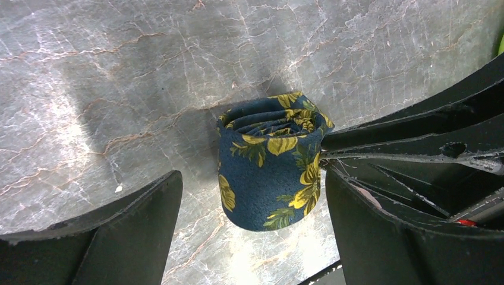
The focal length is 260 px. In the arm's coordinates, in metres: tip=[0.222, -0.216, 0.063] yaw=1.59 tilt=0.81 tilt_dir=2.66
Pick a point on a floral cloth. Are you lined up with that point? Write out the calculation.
Floral cloth: at (265, 173)
Spot straight below the gripper: (252, 175)
Offset right in the image ≈ 0.002 m
Offset up in the image ≈ 0.005 m
Image right, in the arm's axes = (cos(yaw), sin(yaw)) = (cos(1.59), sin(1.59)) = (-0.019, 1.000)
Image up, in the arm's axes = (-sin(yaw), cos(yaw)) = (-1.000, -0.019)
Move = offset right × image right + offset up × image up = 0.002 × (-0.019, 1.000) + 0.005 × (-1.000, -0.019) = (-0.005, 0.002) m
Target = tip + move = (0.222, -0.216) + (-0.005, 0.002) = (0.217, -0.214) m
Distance to move = √((-0.005)² + 0.002²) = 0.005 m
Lined up (within 0.02 m)? 0.005 < 0.02, so yes
